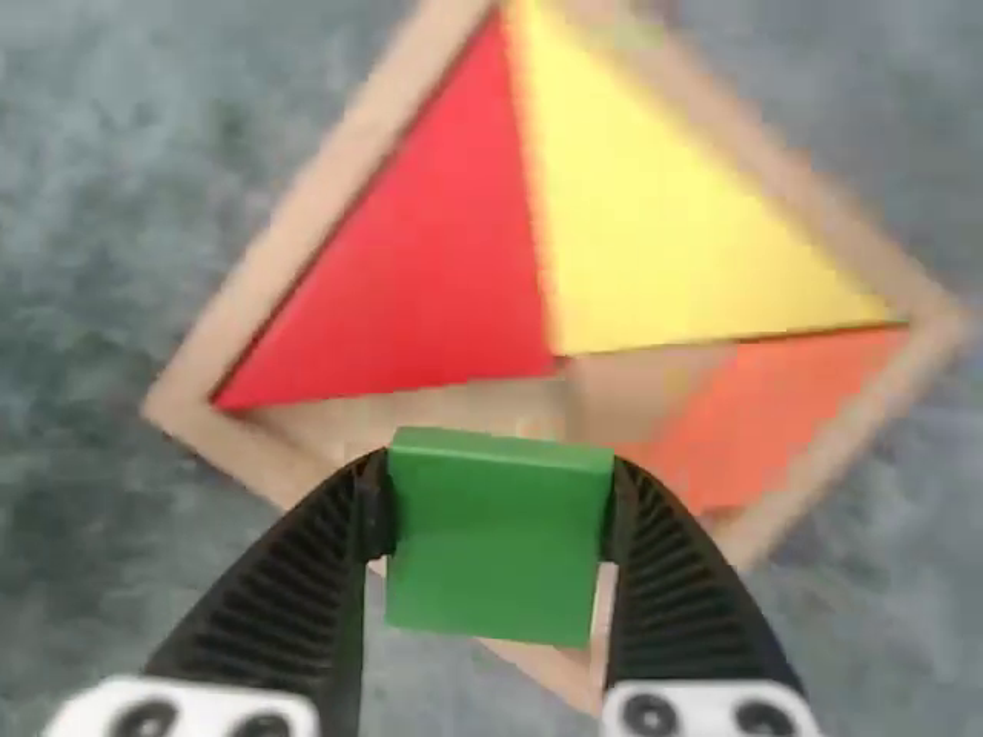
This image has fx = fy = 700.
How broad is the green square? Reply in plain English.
Measured across, the green square comes to 3.4 cm.

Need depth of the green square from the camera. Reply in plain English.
The estimated depth of the green square from the camera is 12.0 cm.

